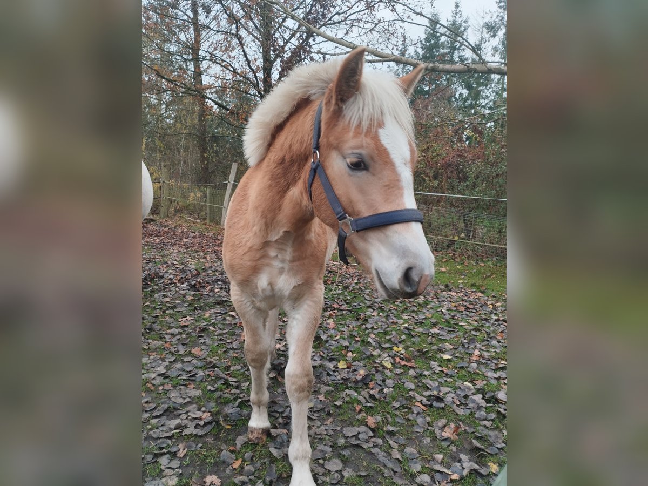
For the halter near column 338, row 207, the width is 19 cm.
